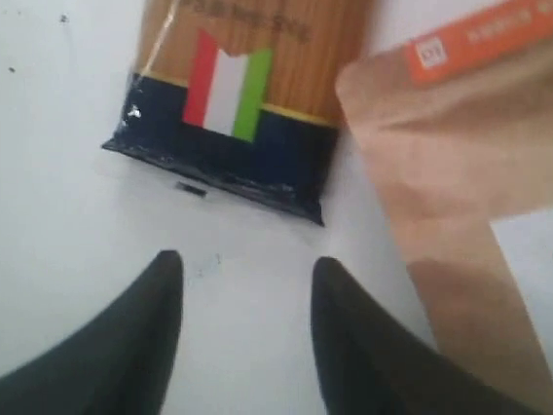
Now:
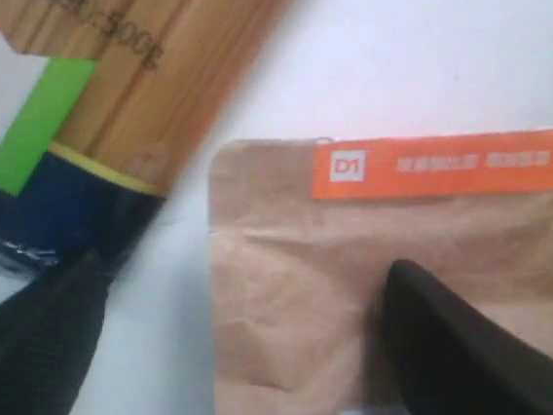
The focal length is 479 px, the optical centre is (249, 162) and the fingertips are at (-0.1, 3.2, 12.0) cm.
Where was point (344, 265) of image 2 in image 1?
[457, 126]
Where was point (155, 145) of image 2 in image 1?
[322, 91]
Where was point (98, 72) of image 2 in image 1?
[276, 54]
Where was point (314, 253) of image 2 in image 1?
[433, 124]
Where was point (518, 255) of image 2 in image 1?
out of view
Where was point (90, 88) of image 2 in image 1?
[274, 64]
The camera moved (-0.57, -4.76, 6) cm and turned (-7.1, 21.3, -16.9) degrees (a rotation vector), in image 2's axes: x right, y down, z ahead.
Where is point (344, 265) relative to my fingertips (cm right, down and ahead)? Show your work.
Match in image 1: (457, 126)
Lens distortion: small
With the camera's turn undone = (457, 126) rotated by (7.1, -21.3, 16.9) degrees = (280, 104)
Disparity in y = 104 - 265 = -161 px
Pixels from centre = 104 - 162 = -58 px
Depth = (focal length · move down - pixels from centre · move ahead) / disparity = (479 · (-4.76) - (-58) · 6) / (-161) = (-2280.04 - (-348)) / (-161) = -1932.04 / (-161) = 12.0 cm
Right of the camera = (x - centre x) · depth / focal length = (344 - 249) · 12.0 / 479 = 2.4 cm
Down from the camera = (y - centre y) · depth / focal length = (265 - 162) · 12.0 / 479 = 2.6 cm
From the fingertips = (right, down, depth) - fingertips = (2.4, 2.6, 12.0) - (-0.1, 3.2, 12.0) = (2.5, -0.6, 0.0) cm
Between the fingers? maybe
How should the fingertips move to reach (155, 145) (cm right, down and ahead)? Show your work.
Match in image 1: (322, 91)
Lens distortion: small
With the camera's turn undone = (322, 91) rotated by (7.1, -21.3, 16.9) degrees = (171, 27)
Disparity in y = 27 - 145 = -118 px
Pixels from centre = 27 - 162 = -135 px
Depth = (focal length · move down - pixels from centre · move ahead) / disparity = (479 · (-4.76) - (-135) · 6) / (-118) = (-2280.04 - (-810)) / (-118) = -1470.04 / (-118) = 12.5 cm
Right of the camera = (x - centre x) · depth / focal length = (155 - 249) · 12.5 / 479 = -2.5 cm
Down from the camera = (y - centre y) · depth / focal length = (145 - 162) · 12.5 / 479 = -0.4 cm
From the fingertips = (right, down, depth) - fingertips = (-2.5, -0.4, 12.5) - (-0.1, 3.2, 12.0) = (-2.4, -3.6, 0.5) cm
Between the fingers? no
